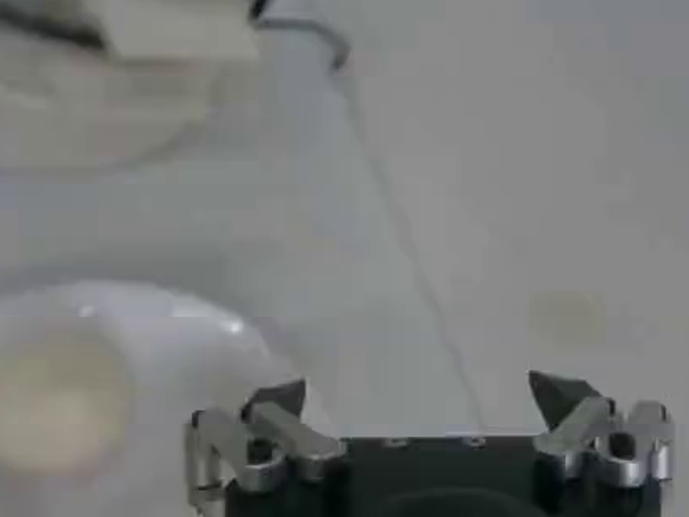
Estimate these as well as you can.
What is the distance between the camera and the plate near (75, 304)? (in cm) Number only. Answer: 36.1
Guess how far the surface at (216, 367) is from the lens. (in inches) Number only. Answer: 15.8
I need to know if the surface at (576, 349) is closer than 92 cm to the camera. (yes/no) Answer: yes
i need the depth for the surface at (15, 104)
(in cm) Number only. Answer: 33.0
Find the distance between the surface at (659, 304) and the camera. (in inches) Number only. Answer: 15.5
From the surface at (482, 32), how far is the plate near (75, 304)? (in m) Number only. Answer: 0.399
